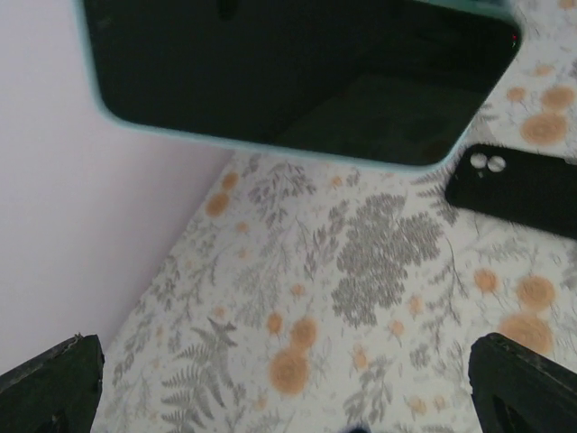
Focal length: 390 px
Judging by eye, the black case at column 547, row 194 is 36 centimetres from the camera.
In the left-right direction, the black case at column 547, row 194 is displaced from the claw by 25 centimetres to the right.
